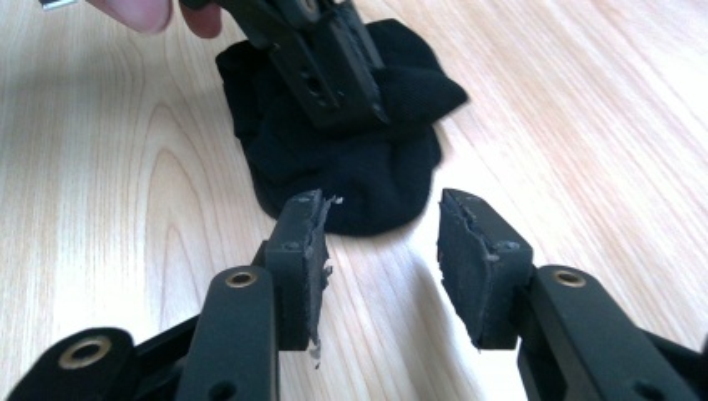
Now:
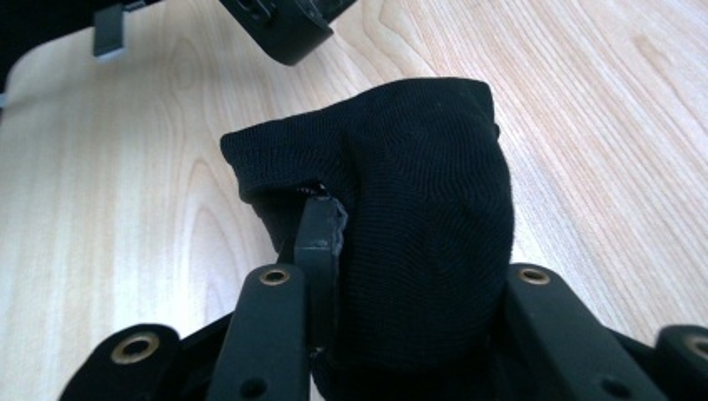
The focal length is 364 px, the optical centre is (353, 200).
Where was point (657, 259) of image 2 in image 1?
[621, 182]
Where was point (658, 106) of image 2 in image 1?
[615, 53]
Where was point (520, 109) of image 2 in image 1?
[490, 55]
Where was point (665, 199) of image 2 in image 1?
[626, 131]
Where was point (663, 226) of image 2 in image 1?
[625, 154]
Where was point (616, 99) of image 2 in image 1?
[578, 47]
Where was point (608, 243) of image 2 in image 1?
[577, 169]
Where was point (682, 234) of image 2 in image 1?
[642, 160]
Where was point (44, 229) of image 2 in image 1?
out of view
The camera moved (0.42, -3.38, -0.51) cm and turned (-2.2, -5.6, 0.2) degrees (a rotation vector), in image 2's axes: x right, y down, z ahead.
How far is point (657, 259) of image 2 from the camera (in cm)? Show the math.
In image 1: (621, 182)
Lens distortion: small
Corrected for the turn = (621, 182) rotated by (2.2, 5.6, -0.2) degrees = (681, 165)
Disparity in y = 165 - 259 = -94 px
Pixels from centre = 165 - 200 = -35 px
Depth = (focal length * move down - pixels from centre * move ahead) / disparity = (364 * (-3.38) - (-35) * (-0.51)) / (-94) = (-1230.32 - 17.85) / (-94) = -1248.17 / (-94) = 13.3 cm
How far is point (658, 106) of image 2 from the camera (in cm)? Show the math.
In image 1: (615, 53)
Lens distortion: small
Corrected for the turn = (615, 53) rotated by (2.2, 5.6, -0.2) degrees = (678, 22)
Disparity in y = 22 - 106 = -84 px
Pixels from centre = 22 - 200 = -178 px
Depth = (focal length * move down - pixels from centre * move ahead) / disparity = (364 * (-3.38) - (-178) * (-0.51)) / (-84) = (-1230.32 - 90.78) / (-84) = -1321.1 / (-84) = 15.7 cm
